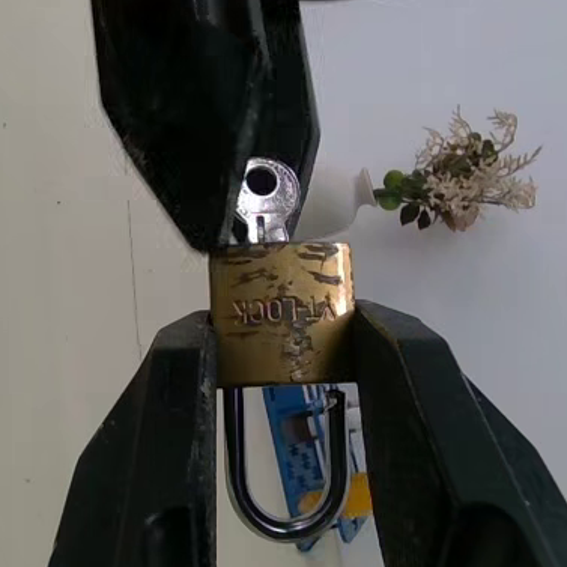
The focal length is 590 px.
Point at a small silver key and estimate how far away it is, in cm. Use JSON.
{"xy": [266, 205], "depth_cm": 10.3}
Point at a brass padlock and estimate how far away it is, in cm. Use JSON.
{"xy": [283, 298], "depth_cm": 9.5}
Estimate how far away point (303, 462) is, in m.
0.58
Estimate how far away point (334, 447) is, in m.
0.10
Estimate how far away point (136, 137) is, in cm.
9.3
